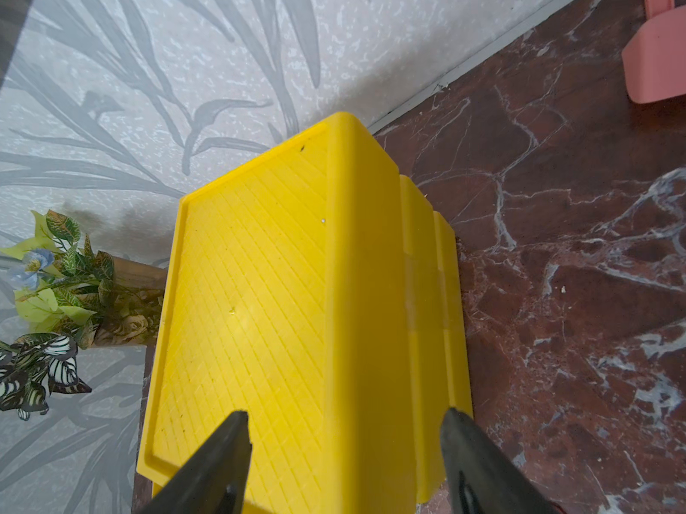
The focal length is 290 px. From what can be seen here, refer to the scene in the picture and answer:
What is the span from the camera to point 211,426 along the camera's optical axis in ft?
0.577

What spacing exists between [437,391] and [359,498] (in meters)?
0.111

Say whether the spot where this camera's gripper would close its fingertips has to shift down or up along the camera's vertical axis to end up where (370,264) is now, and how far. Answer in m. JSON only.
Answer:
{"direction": "up", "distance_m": 0.048}

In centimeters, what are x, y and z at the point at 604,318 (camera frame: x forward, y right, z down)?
(24.7, 22.6, 4.9)

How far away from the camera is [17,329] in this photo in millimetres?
612

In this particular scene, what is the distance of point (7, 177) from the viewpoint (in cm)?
46.7

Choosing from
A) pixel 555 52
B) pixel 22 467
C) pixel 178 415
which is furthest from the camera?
pixel 22 467

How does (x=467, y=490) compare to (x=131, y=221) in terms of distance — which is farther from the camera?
(x=131, y=221)

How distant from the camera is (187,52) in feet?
1.147

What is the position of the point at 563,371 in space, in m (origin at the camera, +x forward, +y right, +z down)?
(0.256, 0.197, 0.095)

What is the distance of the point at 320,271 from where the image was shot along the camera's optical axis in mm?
149

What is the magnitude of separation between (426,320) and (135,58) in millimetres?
430

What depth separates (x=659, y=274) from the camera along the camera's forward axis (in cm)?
23.3

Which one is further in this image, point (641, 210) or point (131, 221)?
point (131, 221)

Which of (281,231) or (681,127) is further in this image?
(681,127)

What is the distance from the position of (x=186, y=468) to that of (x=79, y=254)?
1.981 feet

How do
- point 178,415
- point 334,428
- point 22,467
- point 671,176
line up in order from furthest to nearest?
point 22,467
point 671,176
point 178,415
point 334,428

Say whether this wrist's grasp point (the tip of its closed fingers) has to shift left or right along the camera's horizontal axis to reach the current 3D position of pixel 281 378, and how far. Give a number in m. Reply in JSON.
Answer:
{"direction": "left", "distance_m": 0.033}

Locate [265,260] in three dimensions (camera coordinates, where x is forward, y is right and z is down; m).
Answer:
(0.177, -0.048, 0.002)

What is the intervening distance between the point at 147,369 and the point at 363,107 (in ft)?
2.433

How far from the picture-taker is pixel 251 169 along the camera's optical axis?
20.7 centimetres

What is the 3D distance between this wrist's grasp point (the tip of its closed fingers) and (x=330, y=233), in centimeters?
8.1

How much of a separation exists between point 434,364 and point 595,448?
158mm

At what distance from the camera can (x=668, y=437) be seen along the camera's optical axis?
0.212m

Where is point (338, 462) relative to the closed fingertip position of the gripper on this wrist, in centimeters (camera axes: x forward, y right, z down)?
(2.4, -0.3, 2.8)

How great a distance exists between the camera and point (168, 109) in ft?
1.344

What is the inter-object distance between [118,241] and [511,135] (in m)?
0.786
